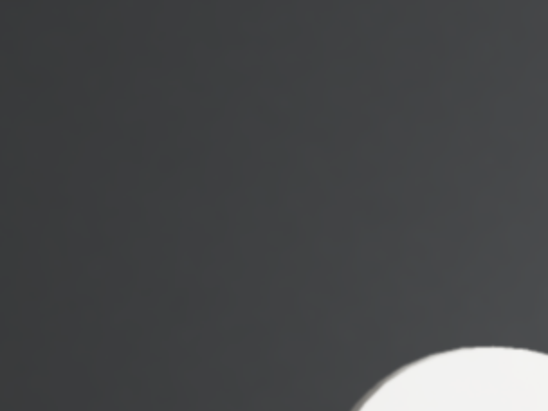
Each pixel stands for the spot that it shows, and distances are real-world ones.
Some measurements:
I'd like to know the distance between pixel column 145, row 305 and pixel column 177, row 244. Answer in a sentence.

The actual distance between pixel column 145, row 305 and pixel column 177, row 244 is close to 0.016 m.

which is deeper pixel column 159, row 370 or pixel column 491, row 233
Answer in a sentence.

Of the pair pixel column 159, row 370 and pixel column 491, row 233, the one farther out is pixel column 491, row 233.

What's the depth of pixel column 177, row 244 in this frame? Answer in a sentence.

In this image, the depth of pixel column 177, row 244 is roughly 0.201 m.

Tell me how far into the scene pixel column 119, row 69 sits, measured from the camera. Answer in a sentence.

Looking through the camera, pixel column 119, row 69 is about 0.235 m away.

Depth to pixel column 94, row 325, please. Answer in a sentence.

Relative to the camera, pixel column 94, row 325 sits at a depth of 0.184 m.

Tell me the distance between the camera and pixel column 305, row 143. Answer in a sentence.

The camera depth at pixel column 305, row 143 is 0.227 m.

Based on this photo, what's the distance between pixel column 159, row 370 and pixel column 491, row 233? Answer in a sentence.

The segment joining pixel column 159, row 370 and pixel column 491, row 233 has a length of 0.077 m.

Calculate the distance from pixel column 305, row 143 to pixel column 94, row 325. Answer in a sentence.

Pixel column 94, row 325 lies at a distance from pixel column 305, row 143 of about 0.066 m.

